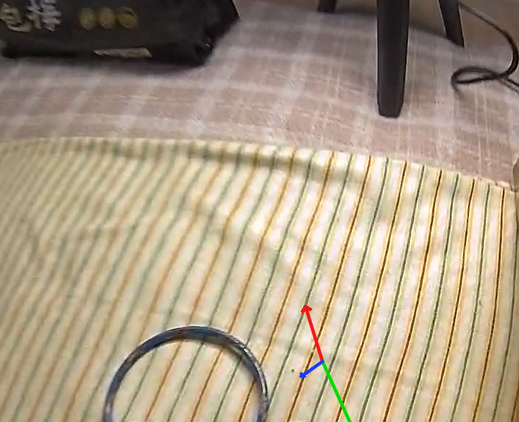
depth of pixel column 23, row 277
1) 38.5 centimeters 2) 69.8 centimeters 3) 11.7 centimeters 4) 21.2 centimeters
4

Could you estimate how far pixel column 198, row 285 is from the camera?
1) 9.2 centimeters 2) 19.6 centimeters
2

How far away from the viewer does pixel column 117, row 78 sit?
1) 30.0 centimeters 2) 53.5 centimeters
1

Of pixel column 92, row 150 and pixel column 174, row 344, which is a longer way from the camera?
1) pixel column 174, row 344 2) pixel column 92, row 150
2

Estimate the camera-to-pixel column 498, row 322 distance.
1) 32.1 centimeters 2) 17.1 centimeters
2

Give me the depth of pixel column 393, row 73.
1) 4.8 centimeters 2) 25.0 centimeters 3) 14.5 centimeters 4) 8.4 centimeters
2

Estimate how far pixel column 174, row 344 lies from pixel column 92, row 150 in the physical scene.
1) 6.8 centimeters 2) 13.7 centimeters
2

